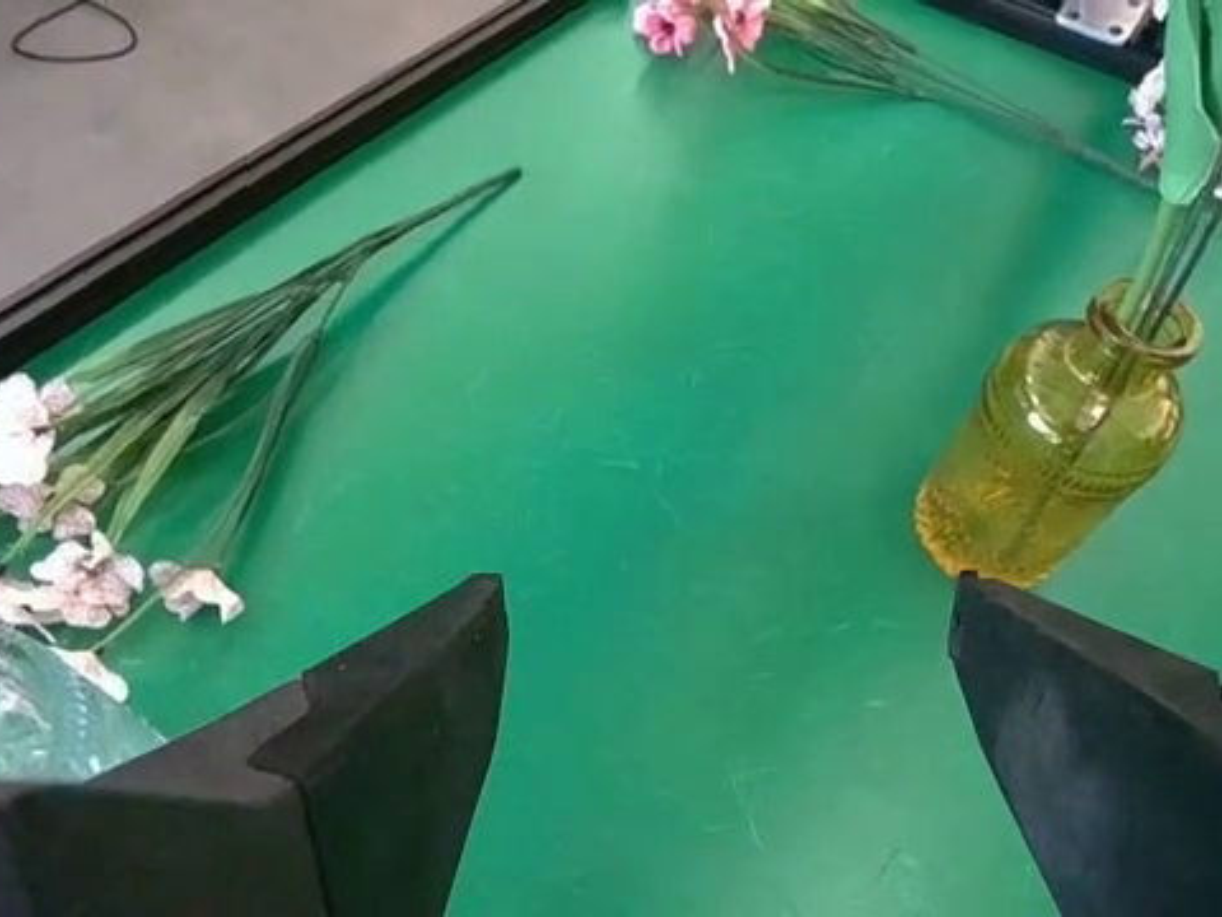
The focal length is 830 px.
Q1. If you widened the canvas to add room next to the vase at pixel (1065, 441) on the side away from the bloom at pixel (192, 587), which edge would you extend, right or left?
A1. right

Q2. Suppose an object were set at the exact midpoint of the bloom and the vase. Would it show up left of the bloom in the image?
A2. no

